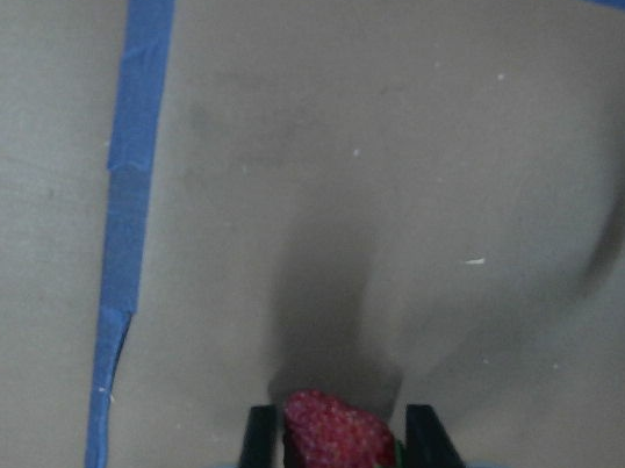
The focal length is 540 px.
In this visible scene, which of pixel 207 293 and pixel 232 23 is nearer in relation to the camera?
pixel 232 23

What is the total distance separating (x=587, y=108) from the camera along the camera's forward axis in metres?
0.130

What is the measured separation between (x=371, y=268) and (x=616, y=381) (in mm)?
84

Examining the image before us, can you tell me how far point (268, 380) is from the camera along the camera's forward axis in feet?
0.511

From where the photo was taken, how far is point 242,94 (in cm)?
12.6

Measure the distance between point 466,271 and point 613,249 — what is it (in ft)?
0.128

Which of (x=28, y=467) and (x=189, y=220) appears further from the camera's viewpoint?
(x=28, y=467)

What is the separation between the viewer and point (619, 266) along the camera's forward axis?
0.146 m

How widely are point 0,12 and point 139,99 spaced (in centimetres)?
3.4

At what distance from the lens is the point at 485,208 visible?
0.138 metres

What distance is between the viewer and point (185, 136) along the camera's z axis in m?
0.129

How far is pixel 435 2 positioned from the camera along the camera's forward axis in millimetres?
120

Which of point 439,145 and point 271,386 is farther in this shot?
point 271,386

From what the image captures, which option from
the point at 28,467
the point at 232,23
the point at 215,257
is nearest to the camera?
the point at 232,23

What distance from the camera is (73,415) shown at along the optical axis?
0.519 ft

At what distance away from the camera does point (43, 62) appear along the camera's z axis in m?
0.121

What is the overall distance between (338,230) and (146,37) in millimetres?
64

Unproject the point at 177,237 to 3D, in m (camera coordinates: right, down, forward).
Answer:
(-0.035, 0.001, 0.138)

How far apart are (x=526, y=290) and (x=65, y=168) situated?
0.406 ft

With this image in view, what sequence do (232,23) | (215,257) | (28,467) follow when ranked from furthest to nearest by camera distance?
(28,467), (215,257), (232,23)

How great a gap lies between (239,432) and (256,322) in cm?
3.9

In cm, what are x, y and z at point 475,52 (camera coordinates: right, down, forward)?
(3.7, -4.1, 12.4)

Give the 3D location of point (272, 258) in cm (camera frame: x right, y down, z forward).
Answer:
(-1.1, 0.6, 14.1)
